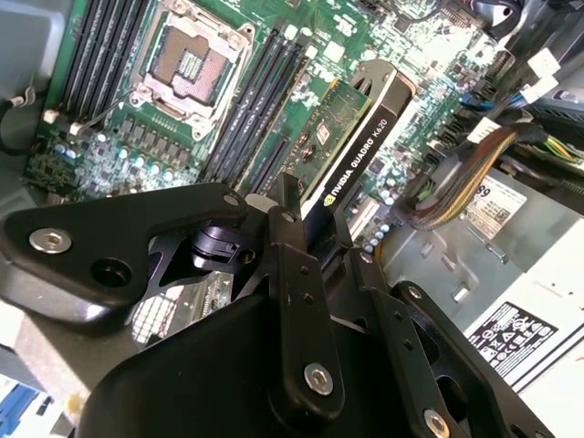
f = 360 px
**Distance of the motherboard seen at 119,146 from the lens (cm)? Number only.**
31.2

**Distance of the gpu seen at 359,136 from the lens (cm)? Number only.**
12.5

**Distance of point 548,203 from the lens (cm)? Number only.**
22.7

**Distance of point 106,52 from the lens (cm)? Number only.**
27.9

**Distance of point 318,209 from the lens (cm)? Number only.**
13.4

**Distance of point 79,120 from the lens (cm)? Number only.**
29.6

